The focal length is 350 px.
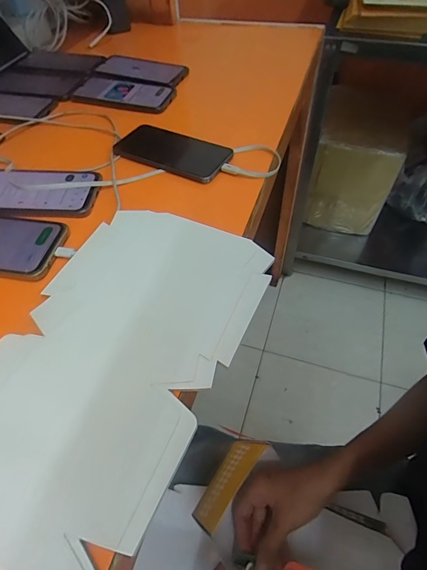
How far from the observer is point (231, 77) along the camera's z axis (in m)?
0.895

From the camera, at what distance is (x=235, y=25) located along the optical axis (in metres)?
0.760

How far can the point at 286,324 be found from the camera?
1241 mm

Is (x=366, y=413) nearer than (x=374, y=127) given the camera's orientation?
Yes

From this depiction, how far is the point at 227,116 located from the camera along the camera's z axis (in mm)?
1001

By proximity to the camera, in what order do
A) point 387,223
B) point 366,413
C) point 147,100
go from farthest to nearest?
point 387,223 → point 366,413 → point 147,100

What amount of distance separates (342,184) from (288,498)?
1.020 m

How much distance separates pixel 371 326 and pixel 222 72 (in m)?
0.918

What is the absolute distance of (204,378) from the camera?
0.936 ft

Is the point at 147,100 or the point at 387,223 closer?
the point at 147,100

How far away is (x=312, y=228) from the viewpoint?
4.258ft

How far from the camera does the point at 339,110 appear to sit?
121.0 centimetres

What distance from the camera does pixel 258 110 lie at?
0.972m

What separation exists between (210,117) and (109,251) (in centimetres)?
80.3

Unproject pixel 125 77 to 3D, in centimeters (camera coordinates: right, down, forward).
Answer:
(-15.7, -36.8, 61.9)

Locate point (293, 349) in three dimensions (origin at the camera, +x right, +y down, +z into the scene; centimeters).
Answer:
(27.0, 21.7, 118.1)

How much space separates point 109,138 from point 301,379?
90.2 cm

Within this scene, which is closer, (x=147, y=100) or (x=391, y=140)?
(x=147, y=100)

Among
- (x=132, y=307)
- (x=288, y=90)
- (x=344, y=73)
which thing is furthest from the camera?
(x=344, y=73)

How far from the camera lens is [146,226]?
0.383 m

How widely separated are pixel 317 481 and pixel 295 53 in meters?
0.838

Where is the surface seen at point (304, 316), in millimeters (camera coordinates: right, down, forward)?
(329, 114, 1258)

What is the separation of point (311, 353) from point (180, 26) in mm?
981
